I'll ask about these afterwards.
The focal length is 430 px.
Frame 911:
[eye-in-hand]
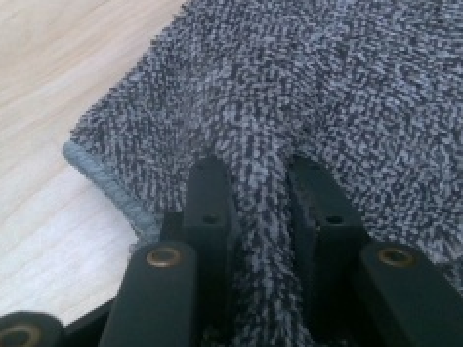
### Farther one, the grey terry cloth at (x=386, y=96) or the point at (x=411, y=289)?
The grey terry cloth at (x=386, y=96) is deeper.

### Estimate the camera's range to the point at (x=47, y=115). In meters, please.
Somewhere near 0.148 m.

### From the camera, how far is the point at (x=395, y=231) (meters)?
I'd say 0.101 m.

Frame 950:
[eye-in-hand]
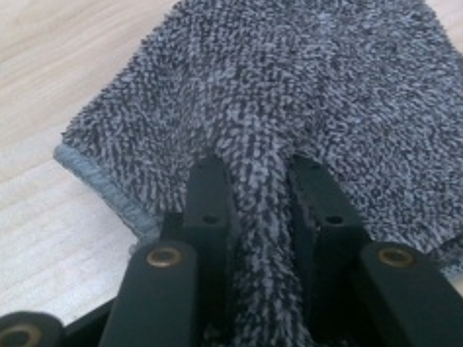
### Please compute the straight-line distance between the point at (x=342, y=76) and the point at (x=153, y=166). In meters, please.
Looks like 0.057 m.

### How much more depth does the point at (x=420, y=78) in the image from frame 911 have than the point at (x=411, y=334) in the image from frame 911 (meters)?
Approximately 0.063 m.

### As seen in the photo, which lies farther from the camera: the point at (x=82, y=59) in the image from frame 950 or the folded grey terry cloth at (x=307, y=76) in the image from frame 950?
The point at (x=82, y=59) in the image from frame 950 is further away.

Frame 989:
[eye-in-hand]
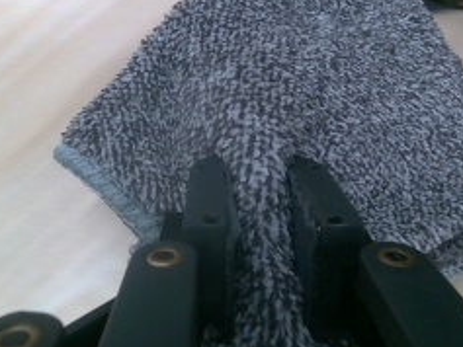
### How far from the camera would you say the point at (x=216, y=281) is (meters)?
Roughly 0.073 m.

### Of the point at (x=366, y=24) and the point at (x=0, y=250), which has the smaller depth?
The point at (x=366, y=24).

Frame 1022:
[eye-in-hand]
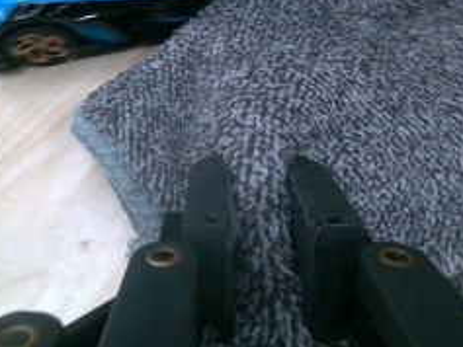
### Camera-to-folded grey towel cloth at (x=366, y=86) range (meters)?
I'd say 0.116 m.

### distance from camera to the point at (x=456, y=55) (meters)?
The point at (x=456, y=55) sits about 0.121 m away.

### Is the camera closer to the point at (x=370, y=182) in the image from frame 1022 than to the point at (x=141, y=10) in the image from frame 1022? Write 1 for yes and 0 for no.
1

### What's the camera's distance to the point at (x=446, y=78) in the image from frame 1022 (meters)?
0.118 m or so.

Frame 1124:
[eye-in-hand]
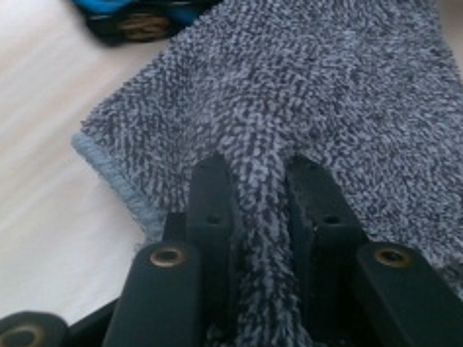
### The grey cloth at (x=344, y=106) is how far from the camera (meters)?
I'd estimate 0.097 m.

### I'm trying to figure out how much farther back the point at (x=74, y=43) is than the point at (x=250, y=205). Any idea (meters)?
0.101 m more distance.

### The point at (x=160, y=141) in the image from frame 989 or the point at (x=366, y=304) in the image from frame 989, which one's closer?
The point at (x=366, y=304) in the image from frame 989 is closer to the camera.

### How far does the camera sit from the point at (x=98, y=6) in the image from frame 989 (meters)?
Maybe 0.197 m.

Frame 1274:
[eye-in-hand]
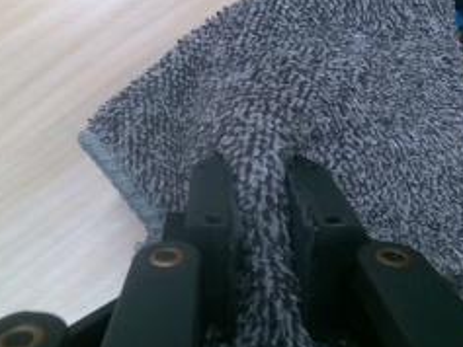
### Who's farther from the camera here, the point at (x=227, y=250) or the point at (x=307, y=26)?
That's the point at (x=307, y=26).

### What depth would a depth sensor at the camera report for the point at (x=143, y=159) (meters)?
Around 0.099 m.

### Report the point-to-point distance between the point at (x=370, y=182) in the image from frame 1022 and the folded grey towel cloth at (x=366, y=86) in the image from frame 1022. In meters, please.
Roughly 0.030 m.

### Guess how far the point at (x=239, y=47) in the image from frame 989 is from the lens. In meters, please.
0.110 m, roughly.

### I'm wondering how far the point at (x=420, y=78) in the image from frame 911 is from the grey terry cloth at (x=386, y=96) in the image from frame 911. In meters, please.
Just about 0.011 m.

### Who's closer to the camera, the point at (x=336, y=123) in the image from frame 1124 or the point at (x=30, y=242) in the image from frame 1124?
The point at (x=336, y=123) in the image from frame 1124, it seems.

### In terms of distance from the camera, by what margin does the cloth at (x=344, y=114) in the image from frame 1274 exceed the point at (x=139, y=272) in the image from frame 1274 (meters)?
0.031 m more distance.

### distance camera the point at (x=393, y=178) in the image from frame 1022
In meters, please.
I'd estimate 0.102 m.

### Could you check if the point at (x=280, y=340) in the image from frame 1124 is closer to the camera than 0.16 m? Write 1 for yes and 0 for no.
1

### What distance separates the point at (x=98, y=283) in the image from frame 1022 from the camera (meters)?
Approximately 0.129 m.

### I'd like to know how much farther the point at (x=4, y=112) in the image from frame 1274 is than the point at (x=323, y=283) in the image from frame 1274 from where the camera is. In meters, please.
Around 0.123 m deeper.

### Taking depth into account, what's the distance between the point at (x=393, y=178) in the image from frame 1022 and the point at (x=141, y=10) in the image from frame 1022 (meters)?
Looks like 0.090 m.

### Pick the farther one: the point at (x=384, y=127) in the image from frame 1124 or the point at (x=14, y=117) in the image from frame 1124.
I think the point at (x=14, y=117) in the image from frame 1124.

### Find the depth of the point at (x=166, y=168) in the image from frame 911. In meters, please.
It's roughly 0.119 m from the lens.

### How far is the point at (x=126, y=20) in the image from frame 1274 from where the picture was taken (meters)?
Looks like 0.210 m.

